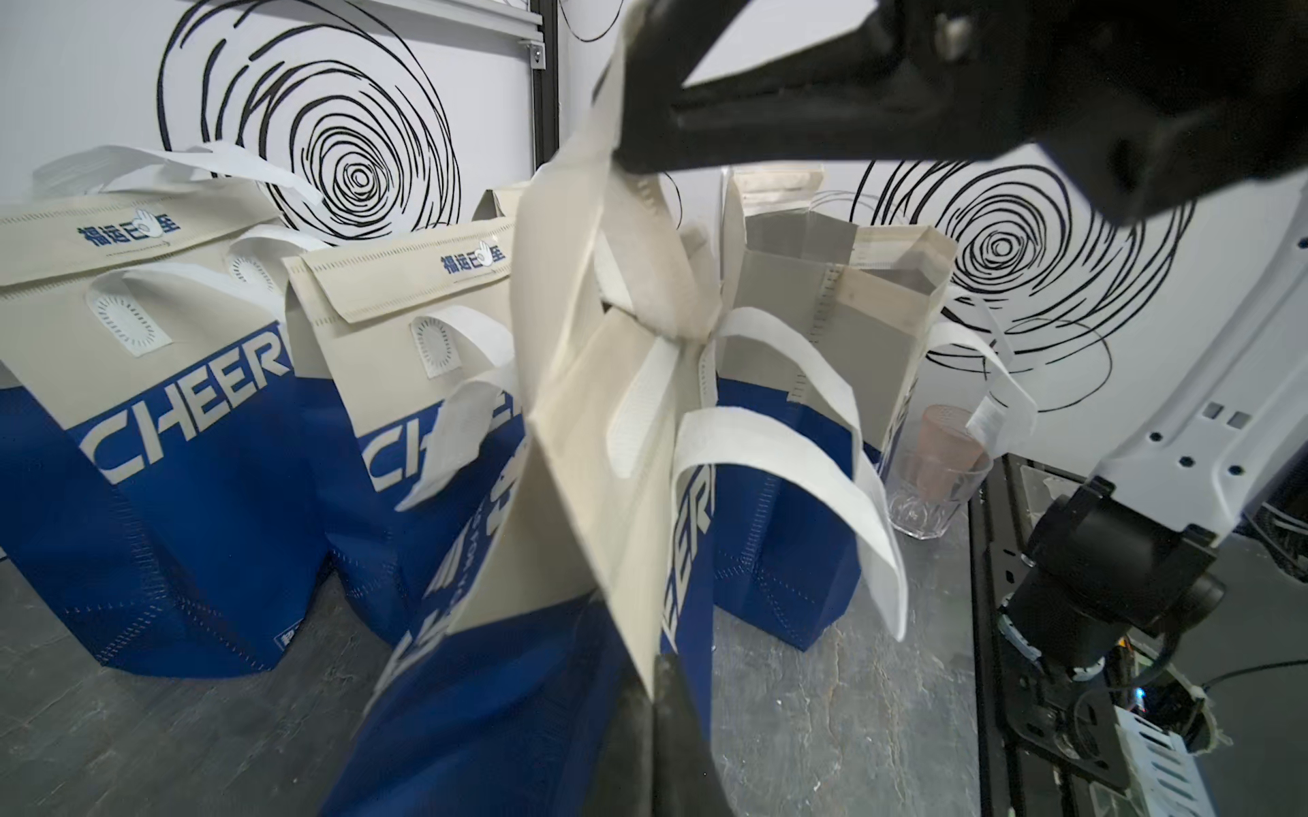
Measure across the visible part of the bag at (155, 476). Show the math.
Physical size ≈ 28.5 cm
Edges: (118, 192), (181, 675)
Apparent size = √((181 - 118)² + (675 - 192)²) = 487 px
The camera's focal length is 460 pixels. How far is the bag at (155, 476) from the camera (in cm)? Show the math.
Distance = focal length · physical size / apparent size = 460 · 28.5 / 487 = 26.9 cm
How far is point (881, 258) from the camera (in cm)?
36.4
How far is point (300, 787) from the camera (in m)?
0.266
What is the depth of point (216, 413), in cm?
26.9
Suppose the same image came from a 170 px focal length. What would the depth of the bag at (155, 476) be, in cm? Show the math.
Distance = focal length · physical size / apparent size = 170 · 28.5 / 487 = 9.9 cm
